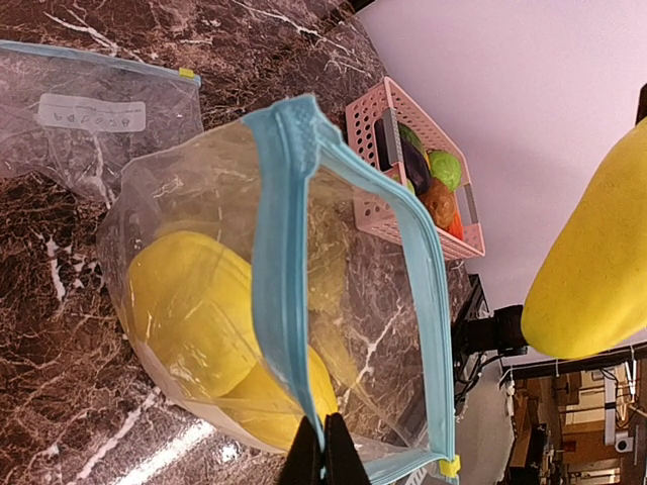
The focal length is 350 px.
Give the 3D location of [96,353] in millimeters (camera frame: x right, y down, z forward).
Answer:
(-139, 69, 183)

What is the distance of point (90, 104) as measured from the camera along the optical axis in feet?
0.695

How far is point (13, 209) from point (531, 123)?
31.71 inches

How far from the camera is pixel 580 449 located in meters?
2.964

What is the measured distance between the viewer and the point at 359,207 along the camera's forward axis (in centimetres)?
42.6

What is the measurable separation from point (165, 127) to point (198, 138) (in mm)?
31

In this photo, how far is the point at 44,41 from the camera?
18.4 centimetres

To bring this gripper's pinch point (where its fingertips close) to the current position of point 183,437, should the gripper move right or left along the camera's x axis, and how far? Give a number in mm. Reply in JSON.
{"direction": "left", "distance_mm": 96}

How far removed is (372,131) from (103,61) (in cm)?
32.2

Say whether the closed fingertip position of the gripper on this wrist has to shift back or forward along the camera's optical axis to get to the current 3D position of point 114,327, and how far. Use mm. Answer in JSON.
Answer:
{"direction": "forward", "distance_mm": 105}

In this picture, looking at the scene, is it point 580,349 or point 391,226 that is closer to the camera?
point 580,349

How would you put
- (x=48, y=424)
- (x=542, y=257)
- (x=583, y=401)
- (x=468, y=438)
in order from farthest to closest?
(x=583, y=401)
(x=542, y=257)
(x=468, y=438)
(x=48, y=424)

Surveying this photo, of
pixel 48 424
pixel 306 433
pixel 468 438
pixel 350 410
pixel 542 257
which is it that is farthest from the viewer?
pixel 542 257

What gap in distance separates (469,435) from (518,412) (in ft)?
9.360

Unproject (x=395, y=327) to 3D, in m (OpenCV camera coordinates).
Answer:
(0.105, 0.109, 0.434)

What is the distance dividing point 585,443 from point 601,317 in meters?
5.128

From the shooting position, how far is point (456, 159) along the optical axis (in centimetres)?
58.8

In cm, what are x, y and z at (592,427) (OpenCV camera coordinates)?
(366.1, 241.8, 307.9)

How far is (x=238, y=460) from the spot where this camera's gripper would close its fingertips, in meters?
0.193

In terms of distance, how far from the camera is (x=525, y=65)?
56.0 cm

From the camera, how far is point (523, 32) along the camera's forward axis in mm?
536

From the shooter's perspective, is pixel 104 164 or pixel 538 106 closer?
pixel 104 164

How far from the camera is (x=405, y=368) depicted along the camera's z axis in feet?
1.414

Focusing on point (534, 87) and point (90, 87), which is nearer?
point (90, 87)

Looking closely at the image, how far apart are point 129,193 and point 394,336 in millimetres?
350

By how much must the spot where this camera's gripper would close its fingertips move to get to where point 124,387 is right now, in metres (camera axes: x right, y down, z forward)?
(-0.127, 0.040, 0.098)

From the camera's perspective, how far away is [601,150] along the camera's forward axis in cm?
51.6
